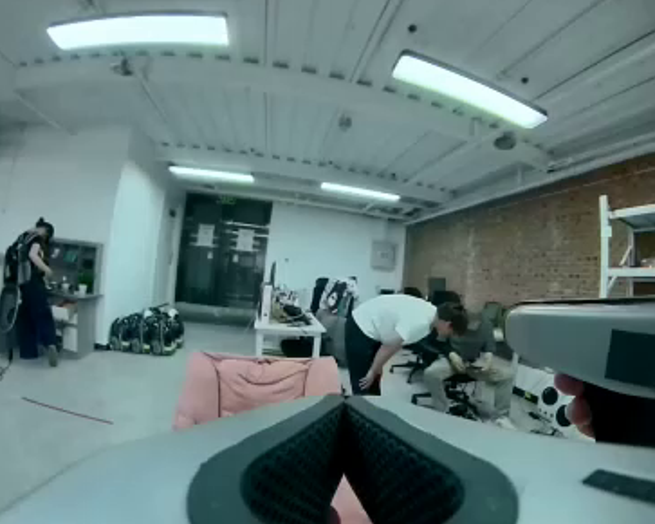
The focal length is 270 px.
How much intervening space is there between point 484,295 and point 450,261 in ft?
3.306

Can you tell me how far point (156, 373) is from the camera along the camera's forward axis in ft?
8.220

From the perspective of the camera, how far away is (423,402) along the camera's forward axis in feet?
8.121

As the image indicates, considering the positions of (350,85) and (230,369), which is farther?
(350,85)

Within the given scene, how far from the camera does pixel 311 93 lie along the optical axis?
2016 mm

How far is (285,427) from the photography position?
0.081 meters

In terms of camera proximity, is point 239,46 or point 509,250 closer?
point 239,46

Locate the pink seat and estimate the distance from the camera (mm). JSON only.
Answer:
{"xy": [258, 387], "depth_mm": 1035}

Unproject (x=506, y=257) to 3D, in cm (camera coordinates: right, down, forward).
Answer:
(238.7, -6.3, 323.3)

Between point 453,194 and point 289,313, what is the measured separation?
376.2cm

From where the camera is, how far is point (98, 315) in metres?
2.695

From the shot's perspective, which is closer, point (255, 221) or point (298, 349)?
point (298, 349)

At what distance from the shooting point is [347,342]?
2.006m

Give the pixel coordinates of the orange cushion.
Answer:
(352,523)

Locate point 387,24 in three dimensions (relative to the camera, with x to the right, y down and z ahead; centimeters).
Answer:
(36.7, -154.1, 141.0)

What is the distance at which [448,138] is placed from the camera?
2788mm

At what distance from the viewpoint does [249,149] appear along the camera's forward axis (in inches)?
143.80

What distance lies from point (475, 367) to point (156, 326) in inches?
139.73

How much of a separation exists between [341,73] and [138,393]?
3.257 m

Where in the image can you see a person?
(392,329)
